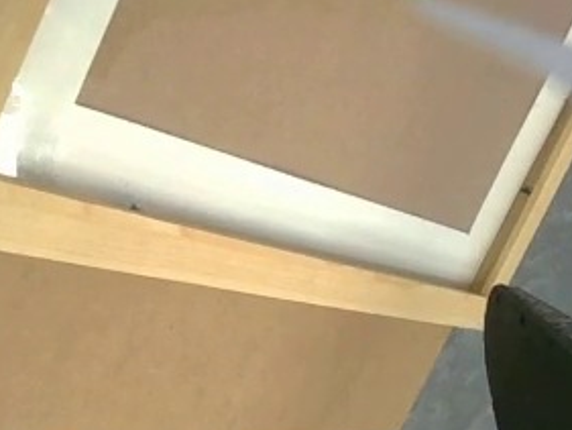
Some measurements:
If you measured from the camera, would the surface at (x=302, y=396) or the surface at (x=184, y=422) be closer?
a. the surface at (x=302, y=396)
b. the surface at (x=184, y=422)
b. the surface at (x=184, y=422)
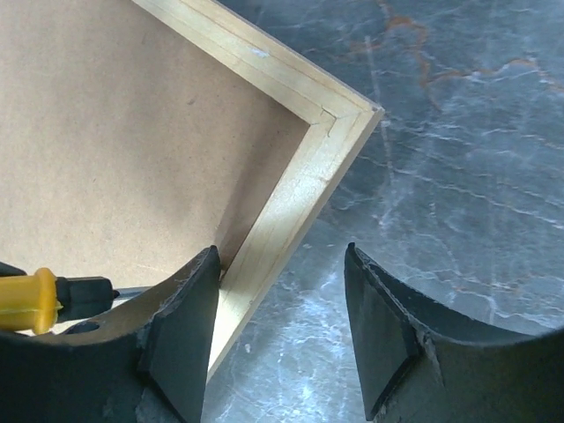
If you measured from the camera, would the surface at (x=239, y=95) or the surface at (x=330, y=185) be closer?
a. the surface at (x=239, y=95)
b. the surface at (x=330, y=185)
b. the surface at (x=330, y=185)
